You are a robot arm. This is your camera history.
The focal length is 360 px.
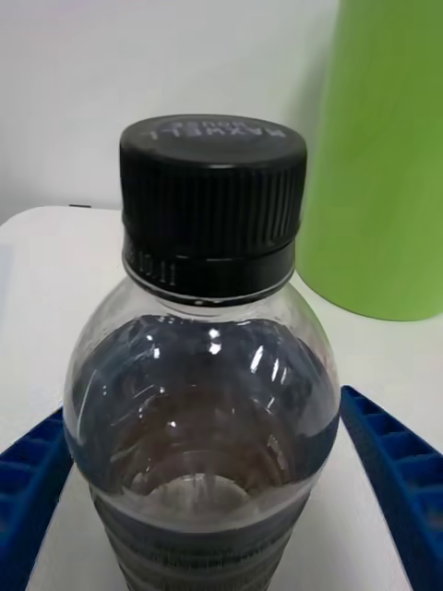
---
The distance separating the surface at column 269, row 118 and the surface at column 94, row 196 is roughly 22.0 cm.
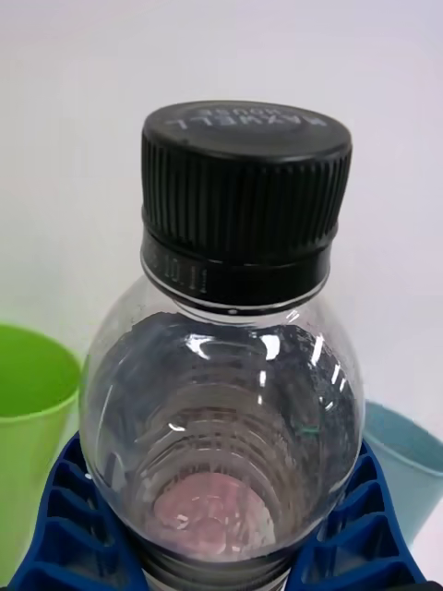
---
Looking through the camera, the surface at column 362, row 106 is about 47.4 cm away.
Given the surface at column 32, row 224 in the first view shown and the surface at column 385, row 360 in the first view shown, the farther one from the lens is the surface at column 32, row 224 in the first view shown.
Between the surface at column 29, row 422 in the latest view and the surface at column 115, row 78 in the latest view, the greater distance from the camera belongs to the surface at column 115, row 78 in the latest view.
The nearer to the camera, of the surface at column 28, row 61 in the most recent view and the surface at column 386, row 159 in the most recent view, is the surface at column 28, row 61 in the most recent view.
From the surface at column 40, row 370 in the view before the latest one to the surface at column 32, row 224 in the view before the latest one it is 22.8 cm.
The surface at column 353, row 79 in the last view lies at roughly 46.1 cm from the camera.
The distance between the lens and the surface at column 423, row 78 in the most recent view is 49.3 cm.
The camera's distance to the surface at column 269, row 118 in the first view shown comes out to 36.3 cm.
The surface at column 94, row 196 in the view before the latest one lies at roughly 43.4 cm from the camera.
